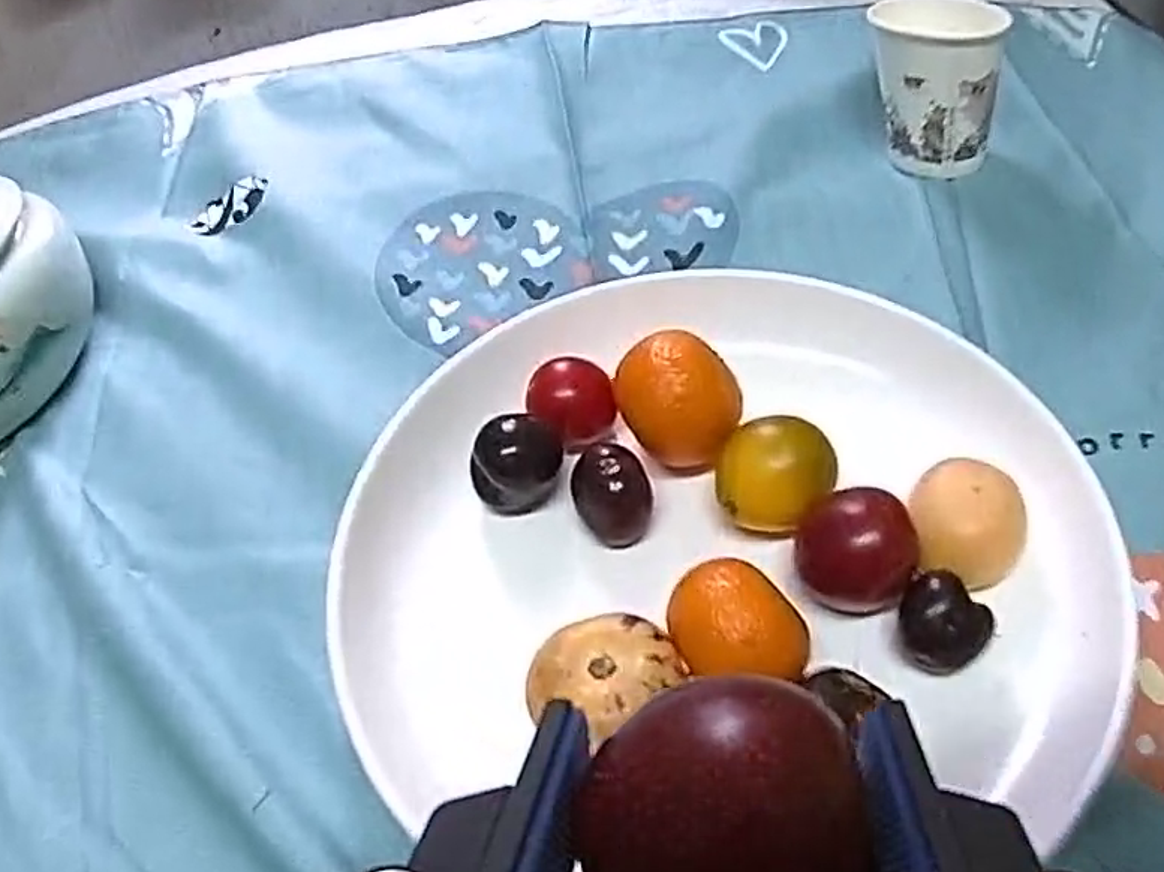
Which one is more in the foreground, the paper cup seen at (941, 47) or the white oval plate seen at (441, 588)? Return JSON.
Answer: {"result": "white oval plate"}
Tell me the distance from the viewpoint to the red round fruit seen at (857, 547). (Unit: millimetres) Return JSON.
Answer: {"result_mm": 275}
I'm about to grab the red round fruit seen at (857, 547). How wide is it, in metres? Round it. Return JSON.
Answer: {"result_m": 0.04}
